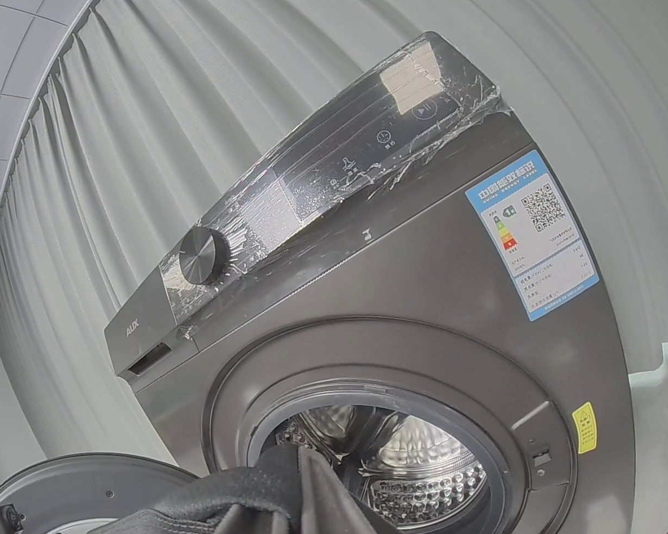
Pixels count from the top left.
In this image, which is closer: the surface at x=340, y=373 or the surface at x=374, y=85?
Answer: surface at x=374, y=85
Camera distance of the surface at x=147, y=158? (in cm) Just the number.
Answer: 94.6
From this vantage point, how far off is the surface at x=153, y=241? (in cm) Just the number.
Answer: 95.0
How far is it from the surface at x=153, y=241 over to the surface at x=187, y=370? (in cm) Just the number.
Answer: 84.6
